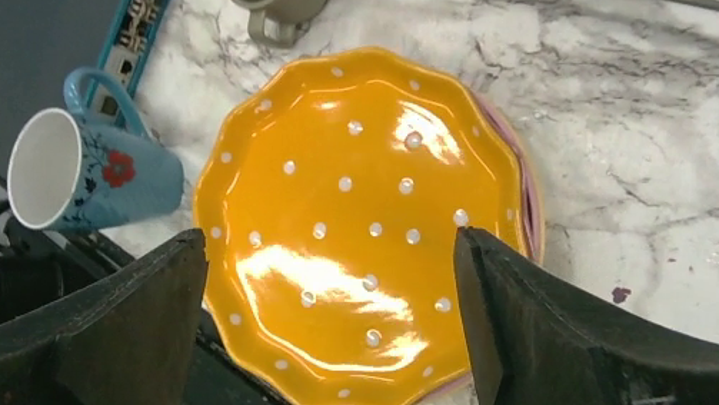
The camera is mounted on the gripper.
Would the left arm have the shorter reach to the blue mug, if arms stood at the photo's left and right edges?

Yes.

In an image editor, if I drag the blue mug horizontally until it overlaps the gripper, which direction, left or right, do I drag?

Right.

